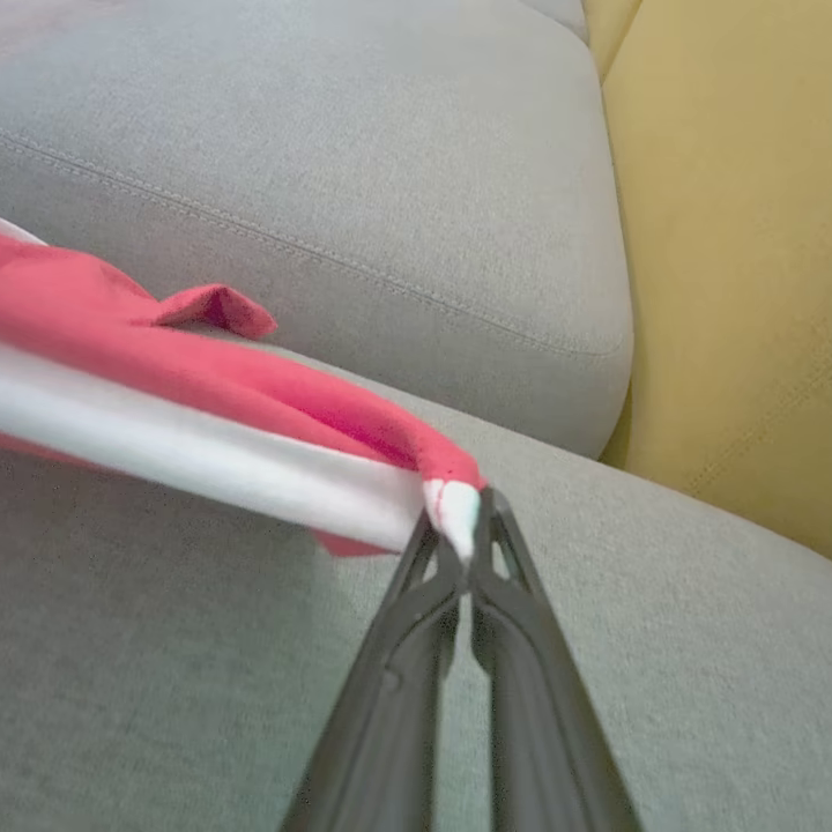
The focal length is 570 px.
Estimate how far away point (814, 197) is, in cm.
38.6
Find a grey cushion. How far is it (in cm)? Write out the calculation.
Position in the image: (333, 154)
Edges: (44, 43), (622, 253)
Span in the image = sqrt((622 - 44)^2 + (253 - 43)^2) = 615 px
True span: about 50.0 cm
Distance = focal length * true span / span in the image = 570 * 50.0 / 615 = 46.3 cm
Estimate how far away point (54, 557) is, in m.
0.164
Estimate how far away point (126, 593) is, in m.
0.165
